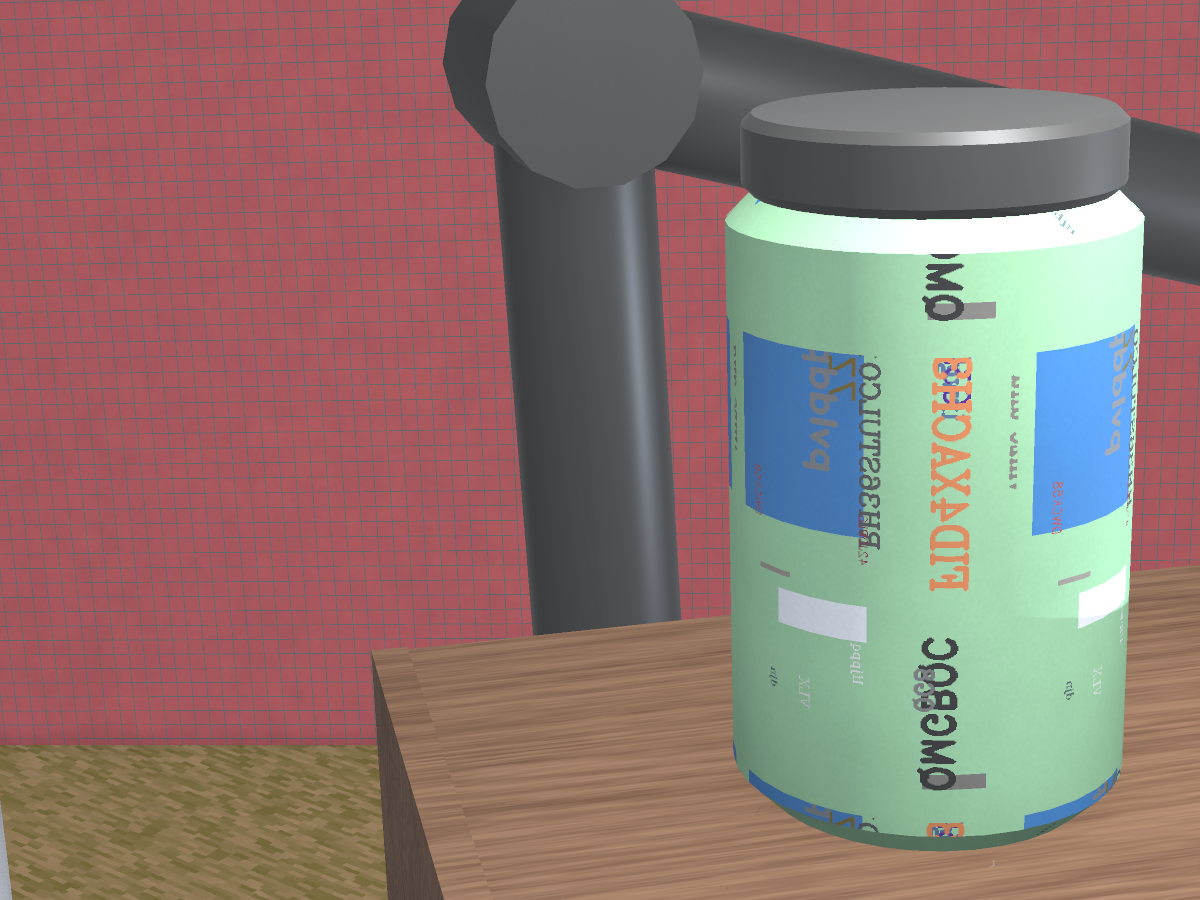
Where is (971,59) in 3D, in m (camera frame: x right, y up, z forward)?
(0.642, 0.675, 3.596)

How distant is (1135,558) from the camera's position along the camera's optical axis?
3825 mm

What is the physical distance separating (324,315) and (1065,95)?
11.364 feet

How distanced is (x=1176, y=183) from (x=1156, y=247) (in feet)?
0.07

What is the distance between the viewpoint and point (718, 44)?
61.9 cm

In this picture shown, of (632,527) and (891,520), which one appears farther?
(632,527)

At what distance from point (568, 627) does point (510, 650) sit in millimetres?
160

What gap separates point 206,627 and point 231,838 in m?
0.48

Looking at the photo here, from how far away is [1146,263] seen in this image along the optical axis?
2.216 ft

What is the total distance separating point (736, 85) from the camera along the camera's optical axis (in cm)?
61.7

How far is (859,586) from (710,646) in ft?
0.41

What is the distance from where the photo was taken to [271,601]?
13.025 ft

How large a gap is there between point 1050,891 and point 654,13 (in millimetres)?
307

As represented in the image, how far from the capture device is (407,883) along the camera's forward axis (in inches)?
17.90

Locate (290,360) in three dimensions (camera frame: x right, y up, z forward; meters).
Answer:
(-0.570, 0.165, 3.834)

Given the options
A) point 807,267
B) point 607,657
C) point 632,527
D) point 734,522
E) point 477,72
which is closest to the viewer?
point 807,267

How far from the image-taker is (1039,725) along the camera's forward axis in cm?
38.1

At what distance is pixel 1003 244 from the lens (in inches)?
13.97

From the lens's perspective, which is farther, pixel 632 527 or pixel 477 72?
pixel 632 527

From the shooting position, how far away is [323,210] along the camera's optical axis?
3.75 meters

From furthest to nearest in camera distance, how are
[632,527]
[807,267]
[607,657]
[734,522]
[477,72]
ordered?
[632,527] > [477,72] > [607,657] > [734,522] > [807,267]

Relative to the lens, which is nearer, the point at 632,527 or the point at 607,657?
the point at 607,657

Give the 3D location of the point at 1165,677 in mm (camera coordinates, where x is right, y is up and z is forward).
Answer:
(127, -51, 468)
